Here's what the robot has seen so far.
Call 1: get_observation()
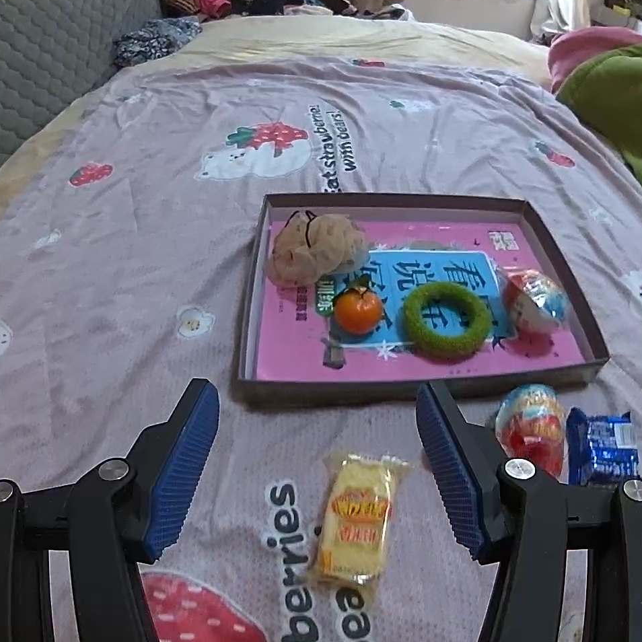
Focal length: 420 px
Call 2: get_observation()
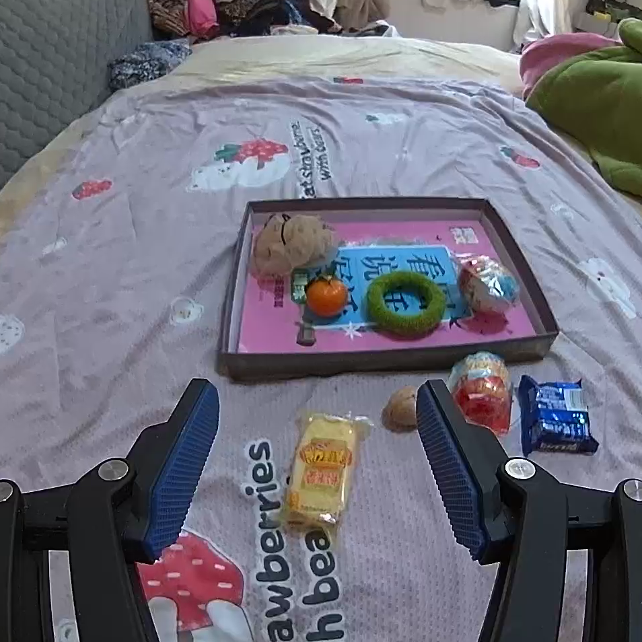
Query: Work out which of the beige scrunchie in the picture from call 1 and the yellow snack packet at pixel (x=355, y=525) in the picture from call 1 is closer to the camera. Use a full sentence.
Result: Between the beige scrunchie in the picture from call 1 and the yellow snack packet at pixel (x=355, y=525) in the picture from call 1, the lens is nearest to the yellow snack packet.
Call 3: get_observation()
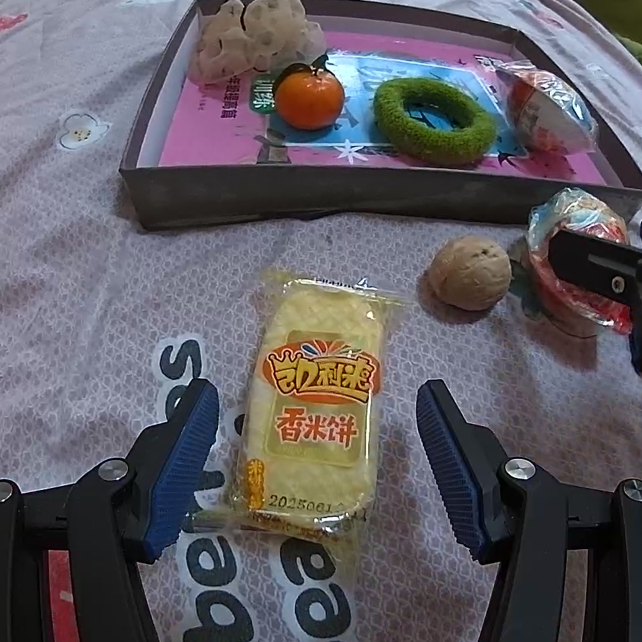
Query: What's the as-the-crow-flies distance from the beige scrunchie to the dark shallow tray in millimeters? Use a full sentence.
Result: As the crow flies, the beige scrunchie to the dark shallow tray is 143 mm.
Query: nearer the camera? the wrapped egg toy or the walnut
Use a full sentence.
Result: Checking the wrapped egg toy against the walnut, the one with less depth is the walnut.
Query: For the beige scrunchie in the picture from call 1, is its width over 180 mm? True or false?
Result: False.
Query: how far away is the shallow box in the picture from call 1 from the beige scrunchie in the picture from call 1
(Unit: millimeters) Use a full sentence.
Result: Between the beige scrunchie in the picture from call 1 and the shallow box in the picture from call 1, the distance is 69 mm.
